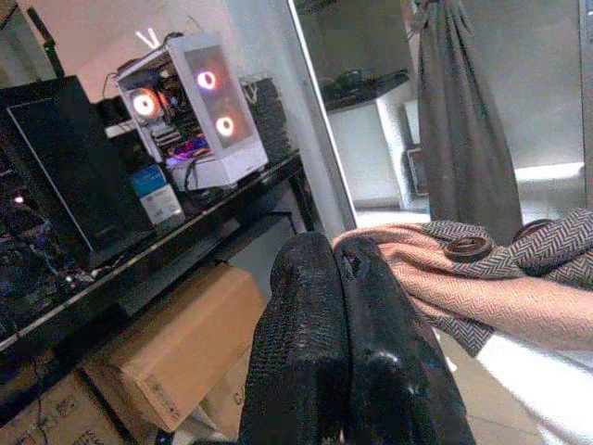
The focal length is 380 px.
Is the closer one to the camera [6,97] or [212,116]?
[6,97]

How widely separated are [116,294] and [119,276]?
41mm

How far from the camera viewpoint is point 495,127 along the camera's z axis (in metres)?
1.026

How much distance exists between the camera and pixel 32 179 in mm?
789

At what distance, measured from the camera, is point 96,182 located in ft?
2.833

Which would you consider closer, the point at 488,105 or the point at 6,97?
the point at 6,97

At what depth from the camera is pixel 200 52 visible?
1067mm

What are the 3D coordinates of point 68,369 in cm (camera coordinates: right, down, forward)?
(-63.1, 40.5, 101.8)

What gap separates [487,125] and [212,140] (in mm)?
781

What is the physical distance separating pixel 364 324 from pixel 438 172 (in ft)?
3.957

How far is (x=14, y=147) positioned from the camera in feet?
2.549

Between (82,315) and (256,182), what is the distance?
1.922 feet

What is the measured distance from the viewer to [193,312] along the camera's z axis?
104.0cm

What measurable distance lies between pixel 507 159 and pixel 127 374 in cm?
115.6

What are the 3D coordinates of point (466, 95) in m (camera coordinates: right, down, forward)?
(0.469, -0.351, 1.029)

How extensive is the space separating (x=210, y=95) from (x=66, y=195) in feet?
1.582

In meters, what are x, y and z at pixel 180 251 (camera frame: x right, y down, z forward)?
(-0.308, 0.077, 0.978)

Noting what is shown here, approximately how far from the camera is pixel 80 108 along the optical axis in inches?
33.54

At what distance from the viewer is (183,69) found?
1.027m

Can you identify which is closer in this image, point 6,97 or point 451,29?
point 6,97

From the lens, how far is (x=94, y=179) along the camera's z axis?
0.861m
